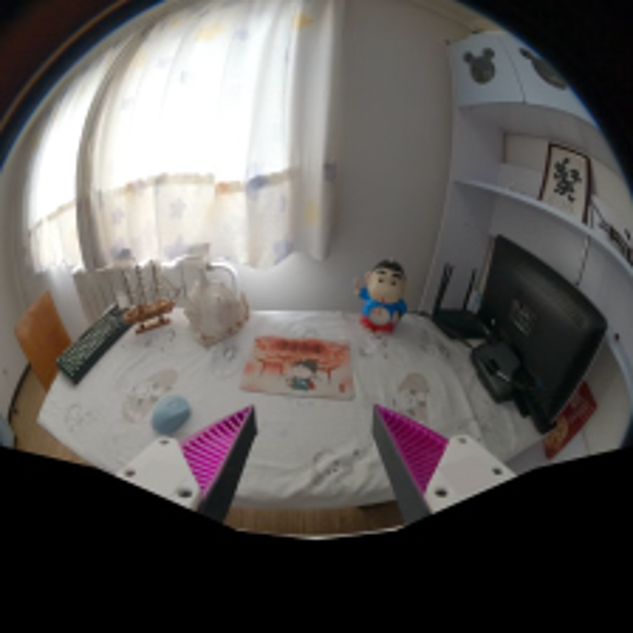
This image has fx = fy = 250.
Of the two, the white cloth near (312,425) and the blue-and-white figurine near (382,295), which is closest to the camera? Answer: the white cloth
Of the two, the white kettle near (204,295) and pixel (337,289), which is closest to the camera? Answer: the white kettle near (204,295)
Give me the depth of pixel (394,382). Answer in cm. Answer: 58.1cm
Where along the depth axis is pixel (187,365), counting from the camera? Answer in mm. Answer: 555mm
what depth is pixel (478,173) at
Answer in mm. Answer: 700mm
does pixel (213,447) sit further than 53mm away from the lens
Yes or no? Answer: yes
